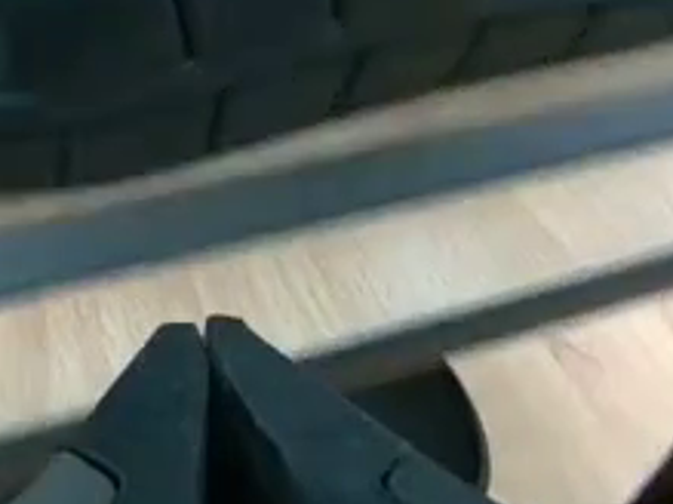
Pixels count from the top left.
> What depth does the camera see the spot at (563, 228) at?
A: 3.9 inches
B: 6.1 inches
B
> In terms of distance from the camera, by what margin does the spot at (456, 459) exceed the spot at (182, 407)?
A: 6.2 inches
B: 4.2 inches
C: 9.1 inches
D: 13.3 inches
C
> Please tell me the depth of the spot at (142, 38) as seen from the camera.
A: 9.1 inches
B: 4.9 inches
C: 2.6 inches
B
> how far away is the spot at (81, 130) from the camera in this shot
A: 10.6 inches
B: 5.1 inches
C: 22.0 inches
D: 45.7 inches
B
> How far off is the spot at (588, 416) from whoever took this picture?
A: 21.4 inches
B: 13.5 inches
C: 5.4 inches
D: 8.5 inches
B
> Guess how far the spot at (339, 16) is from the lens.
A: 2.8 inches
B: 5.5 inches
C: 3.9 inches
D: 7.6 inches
B
